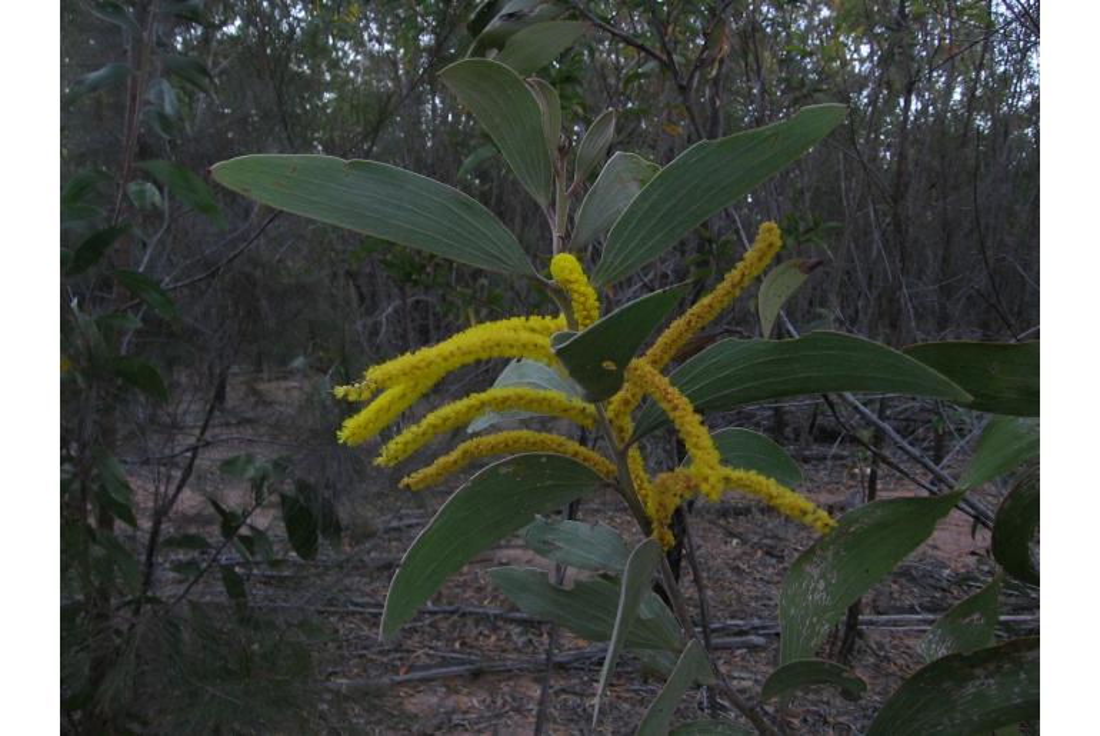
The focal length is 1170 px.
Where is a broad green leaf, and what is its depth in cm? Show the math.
Location: (796, 372)
Endpoints: (645, 406), (962, 389)
Size in pixels = sqrt((962 - 645)**2 + (406 - 389)**2) = 317 px
True size ~ 10.1 cm
Depth = focal length * true size / size in pixels = 1170 * 10.1 / 317 = 37.3 cm
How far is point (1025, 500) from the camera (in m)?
0.43
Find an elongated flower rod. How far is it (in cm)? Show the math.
Location: (480, 408)
Endpoints: (383, 448), (589, 405)
Size in pixels = sqrt((589 - 383)**2 + (448 - 405)**2) = 210 px
True size ~ 7.0 cm
Depth = focal length * true size / size in pixels = 1170 * 7.0 / 210 = 39.0 cm
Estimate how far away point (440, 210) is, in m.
0.37
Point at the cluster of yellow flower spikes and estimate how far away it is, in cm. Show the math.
Location: (466, 409)
Endpoints: (340, 440), (597, 317)
Size in pixels = sqrt((597 - 340)**2 + (440 - 317)**2) = 285 px
True size ~ 9.1 cm
Depth = focal length * true size / size in pixels = 1170 * 9.1 / 285 = 37.4 cm
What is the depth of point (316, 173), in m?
0.36
